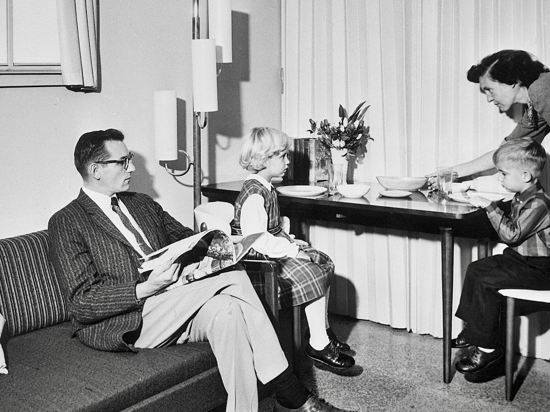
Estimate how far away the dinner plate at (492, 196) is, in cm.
365.0
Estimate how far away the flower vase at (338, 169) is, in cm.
406.6
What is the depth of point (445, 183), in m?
3.545
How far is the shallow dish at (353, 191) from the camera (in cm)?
370.5
